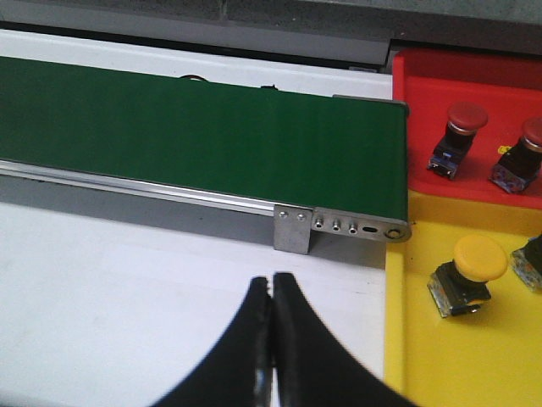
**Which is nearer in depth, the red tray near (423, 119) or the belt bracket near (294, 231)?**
the belt bracket

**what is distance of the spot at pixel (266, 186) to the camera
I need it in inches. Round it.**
14 in

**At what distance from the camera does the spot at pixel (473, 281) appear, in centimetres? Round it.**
31 cm

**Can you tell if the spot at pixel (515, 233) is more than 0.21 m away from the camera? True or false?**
true

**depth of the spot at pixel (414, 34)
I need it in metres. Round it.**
0.52 m

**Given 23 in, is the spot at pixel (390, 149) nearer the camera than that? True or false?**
true

